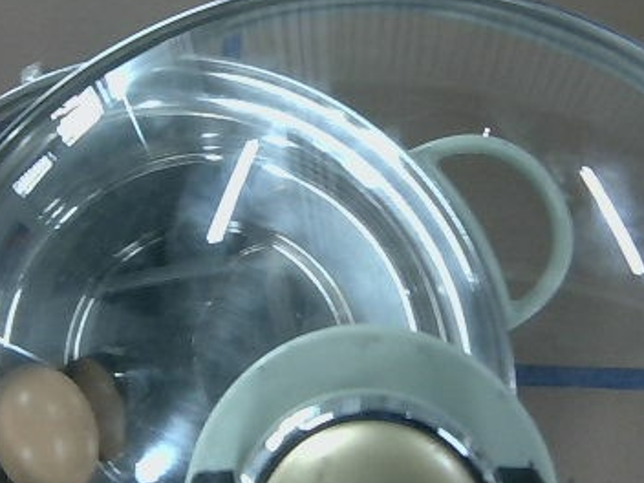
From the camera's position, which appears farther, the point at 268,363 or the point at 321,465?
the point at 268,363

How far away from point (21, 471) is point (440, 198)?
16.3 centimetres

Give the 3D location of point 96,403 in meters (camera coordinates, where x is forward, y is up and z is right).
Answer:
(0.300, -0.057, -0.080)

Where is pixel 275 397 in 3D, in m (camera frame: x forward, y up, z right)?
(0.162, -0.030, -0.009)

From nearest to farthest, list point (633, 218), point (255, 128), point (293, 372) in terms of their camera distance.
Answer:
point (293, 372) < point (255, 128) < point (633, 218)

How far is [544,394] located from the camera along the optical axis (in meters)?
0.412

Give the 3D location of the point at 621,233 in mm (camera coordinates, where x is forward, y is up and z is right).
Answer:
(405, 4, 141)

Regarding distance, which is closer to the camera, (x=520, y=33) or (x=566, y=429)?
(x=520, y=33)

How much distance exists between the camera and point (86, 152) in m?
0.239

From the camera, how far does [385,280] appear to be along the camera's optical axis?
29.5 centimetres

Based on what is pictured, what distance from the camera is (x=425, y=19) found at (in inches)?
8.76

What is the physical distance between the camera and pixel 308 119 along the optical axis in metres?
0.259

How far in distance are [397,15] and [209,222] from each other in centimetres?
10.2

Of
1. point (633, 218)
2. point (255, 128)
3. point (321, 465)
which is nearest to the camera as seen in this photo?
point (321, 465)

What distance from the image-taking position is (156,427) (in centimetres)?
29.7

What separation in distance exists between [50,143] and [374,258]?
0.383 ft

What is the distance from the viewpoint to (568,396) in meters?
0.412

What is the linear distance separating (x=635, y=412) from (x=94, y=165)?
28.9 cm

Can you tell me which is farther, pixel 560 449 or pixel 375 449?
pixel 560 449

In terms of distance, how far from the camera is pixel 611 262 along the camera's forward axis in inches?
16.20

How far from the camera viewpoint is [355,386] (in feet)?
0.527

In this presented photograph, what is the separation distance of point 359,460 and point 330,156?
0.146 m

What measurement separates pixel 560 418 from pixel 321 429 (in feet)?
0.972
